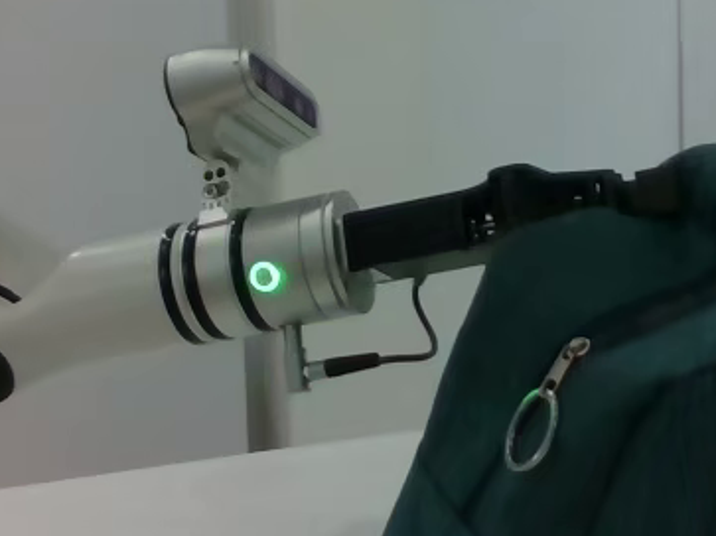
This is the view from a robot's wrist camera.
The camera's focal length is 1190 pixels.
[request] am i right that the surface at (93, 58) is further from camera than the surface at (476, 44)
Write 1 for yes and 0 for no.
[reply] 1
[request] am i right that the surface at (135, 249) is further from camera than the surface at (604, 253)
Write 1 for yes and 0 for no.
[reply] 1
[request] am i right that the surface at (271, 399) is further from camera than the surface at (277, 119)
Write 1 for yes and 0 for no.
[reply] 1
